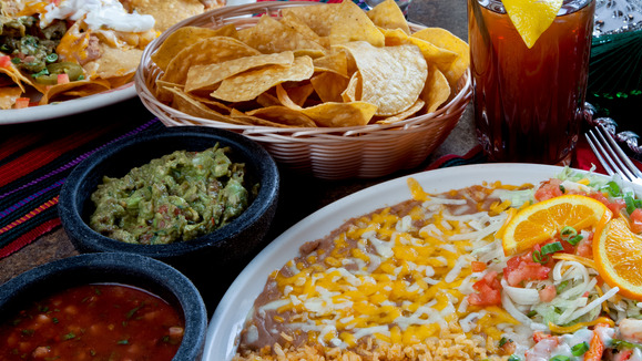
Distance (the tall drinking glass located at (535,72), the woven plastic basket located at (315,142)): 149 millimeters.
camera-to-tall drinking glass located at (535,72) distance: 720 millimeters.
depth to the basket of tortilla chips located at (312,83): 752 millimeters.
